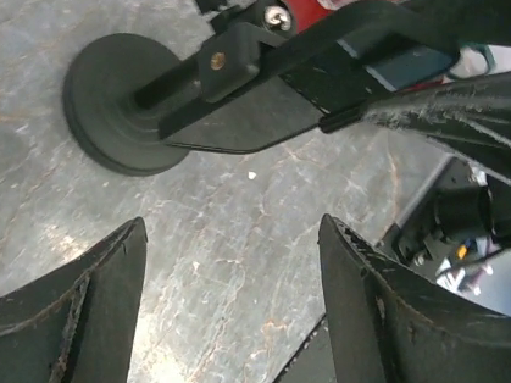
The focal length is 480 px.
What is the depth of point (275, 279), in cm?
42.7
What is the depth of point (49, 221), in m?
0.325
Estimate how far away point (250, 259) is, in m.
0.416
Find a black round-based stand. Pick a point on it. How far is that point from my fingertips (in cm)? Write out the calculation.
Where the fingertips would meet: pixel (232, 224), depth: about 14.9 cm
Black round-based stand: pixel (115, 131), depth: about 34.6 cm
Forward = object depth - fingertip depth = 34.6 - 14.9 = 19.7 cm
Right of the fingertips: about -8.7 cm
Down from the fingertips: about -4.2 cm
Distance = sqrt(forward^2 + right^2 + down^2) = sqrt(19.7^2 + (-8.7)^2 + (-4.2)^2) = 21.9 cm
